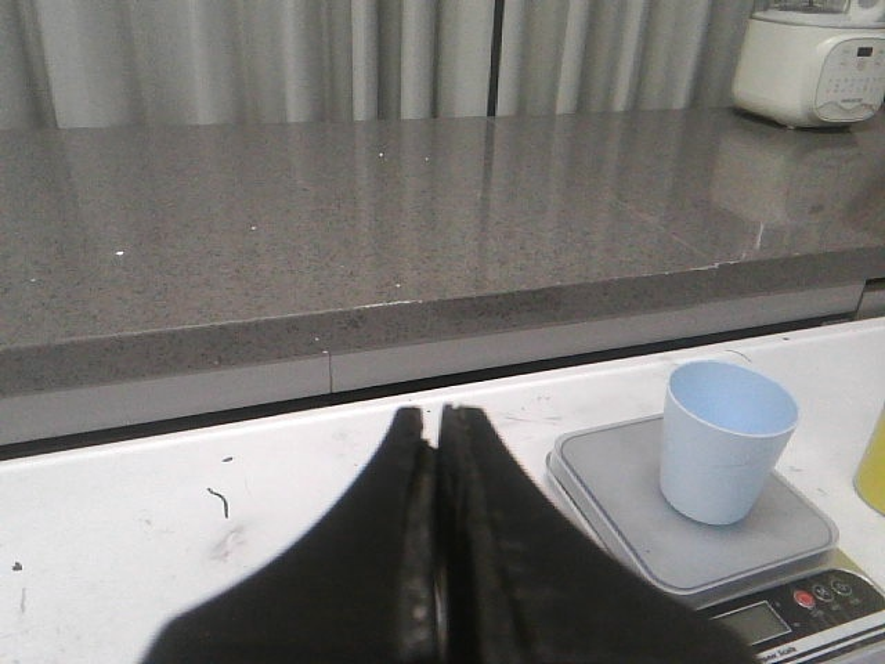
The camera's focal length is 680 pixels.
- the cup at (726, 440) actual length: 4.0in.
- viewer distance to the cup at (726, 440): 15.3in.
